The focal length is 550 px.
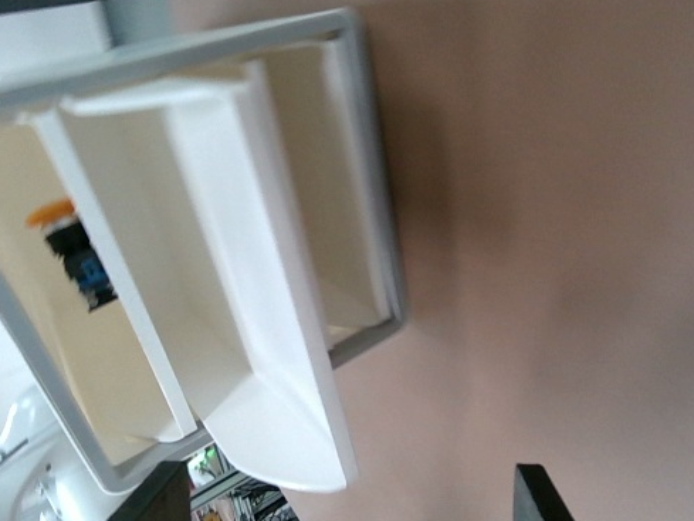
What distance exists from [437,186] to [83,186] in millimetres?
235

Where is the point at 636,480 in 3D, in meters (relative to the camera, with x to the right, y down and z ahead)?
(0.190, 0.144, 0.340)

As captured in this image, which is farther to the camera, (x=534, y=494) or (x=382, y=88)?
(x=382, y=88)

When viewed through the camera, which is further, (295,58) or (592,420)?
(295,58)

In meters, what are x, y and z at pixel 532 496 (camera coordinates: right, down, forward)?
(0.043, 0.055, 0.123)

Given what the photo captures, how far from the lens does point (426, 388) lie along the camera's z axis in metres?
0.544

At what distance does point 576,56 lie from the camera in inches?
10.68

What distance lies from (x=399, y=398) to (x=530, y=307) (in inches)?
10.82

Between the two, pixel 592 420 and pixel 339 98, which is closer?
pixel 592 420

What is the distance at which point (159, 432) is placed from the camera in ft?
1.518

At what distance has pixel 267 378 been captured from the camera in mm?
465

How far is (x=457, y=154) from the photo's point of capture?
1.233ft

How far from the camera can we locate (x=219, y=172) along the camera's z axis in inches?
13.21

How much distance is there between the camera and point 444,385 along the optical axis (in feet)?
1.673

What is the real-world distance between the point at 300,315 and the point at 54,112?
181 millimetres

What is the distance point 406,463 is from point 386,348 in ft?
0.571

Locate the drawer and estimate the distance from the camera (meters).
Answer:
[283, 310], 0.342 meters

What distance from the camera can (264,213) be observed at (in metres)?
0.300
